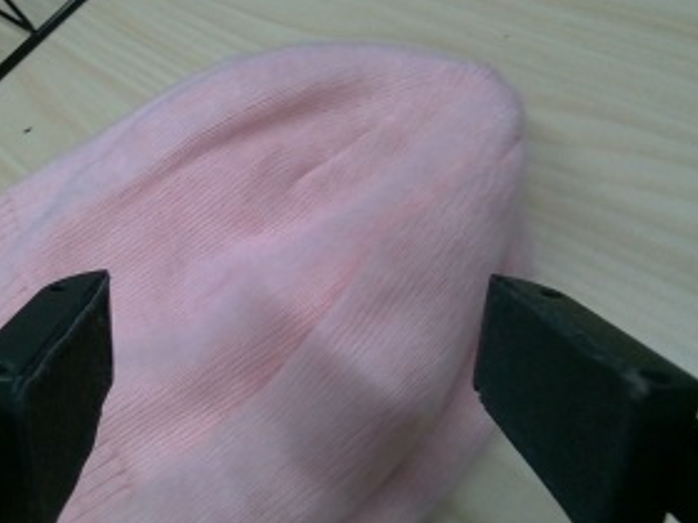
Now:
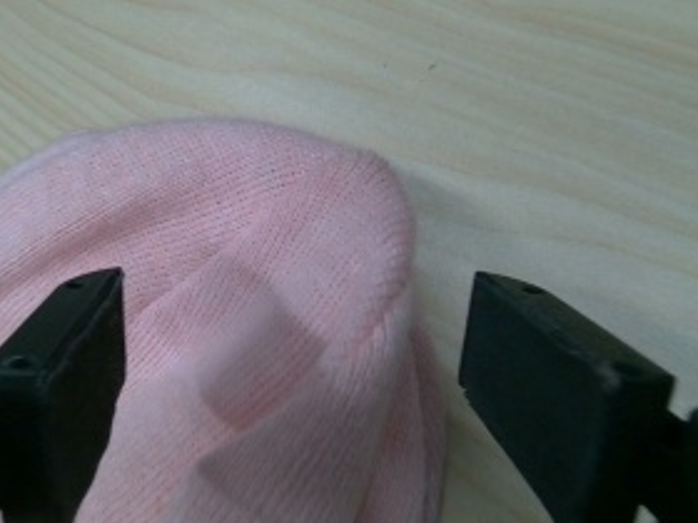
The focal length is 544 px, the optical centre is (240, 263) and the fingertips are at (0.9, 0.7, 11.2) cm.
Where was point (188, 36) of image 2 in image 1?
[305, 10]
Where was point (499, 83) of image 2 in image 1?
[559, 48]
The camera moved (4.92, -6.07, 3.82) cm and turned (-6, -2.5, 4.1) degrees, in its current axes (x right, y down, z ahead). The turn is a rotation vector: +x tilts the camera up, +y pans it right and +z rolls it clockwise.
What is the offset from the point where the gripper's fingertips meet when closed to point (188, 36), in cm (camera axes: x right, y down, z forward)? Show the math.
Match in image 1: (305, 10)
Lens distortion: small
With the camera's turn undone = (305, 10) rotated by (6, 2.5, -4.1) degrees = (312, -70)
Disparity in x = 312 - 188 = 124 px
Pixels from centre = 312 - 240 = 72 px
Depth = (focal length * move right - pixels from centre * move ahead) / disparity = (544 * 4.92 - 72 * 3.82) / 124 = (2676.48 - 275.04) / 124 = 2401.44 / 124 = 19.4 cm
Right of the camera = (x - centre x) * depth / focal length = (188 - 240) * 19.4 / 544 = -1.9 cm
Down from the camera = (y - centre y) * depth / focal length = (36 - 263) * 19.4 / 544 = -8.1 cm
From the fingertips = (right, down, depth) - fingertips = (-1.9, -8.1, 19.4) - (0.9, 0.7, 11.2) = (-2.8, -8.8, 8.2) cm
Between the fingers? no
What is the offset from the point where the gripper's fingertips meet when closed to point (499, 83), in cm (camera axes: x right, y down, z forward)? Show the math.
Match in image 1: (559, 48)
Lens distortion: small
With the camera's turn undone = (559, 48) rotated by (6, 2.5, -4.1) degrees = (590, -54)
Disparity in y = -54 - 83 = -137 px
Pixels from centre = -54 - 263 = -317 px
Depth = (focal length * move down - pixels from centre * move ahead) / disparity = (544 * (-6.07) - (-317) * 3.82) / (-137) = (-3302.08 - (-1210.94)) / (-137) = -2091.14 / (-137) = 15.3 cm
Right of the camera = (x - centre x) * depth / focal length = (499 - 240) * 15.3 / 544 = 7.3 cm
Down from the camera = (y - centre y) * depth / focal length = (83 - 263) * 15.3 / 544 = -5.1 cm
From the fingertips = (right, down, depth) - fingertips = (7.3, -5.1, 15.3) - (0.9, 0.7, 11.2) = (6.4, -5.8, 4.1) cm
Between the fingers? no
